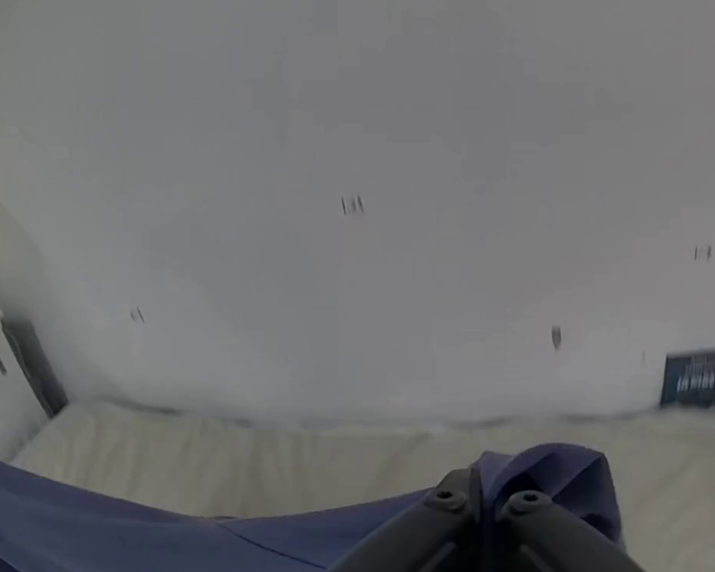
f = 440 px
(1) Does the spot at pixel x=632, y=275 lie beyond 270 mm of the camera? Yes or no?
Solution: Yes
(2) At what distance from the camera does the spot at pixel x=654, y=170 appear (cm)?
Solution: I'd say 56.6 cm.
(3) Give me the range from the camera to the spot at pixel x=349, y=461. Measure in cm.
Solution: That's 81.0 cm.
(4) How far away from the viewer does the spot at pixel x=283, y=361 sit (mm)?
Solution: 947 mm, roughly.
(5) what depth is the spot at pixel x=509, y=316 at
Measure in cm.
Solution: Estimated at 74.7 cm.
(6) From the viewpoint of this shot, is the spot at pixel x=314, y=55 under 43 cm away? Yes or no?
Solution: No
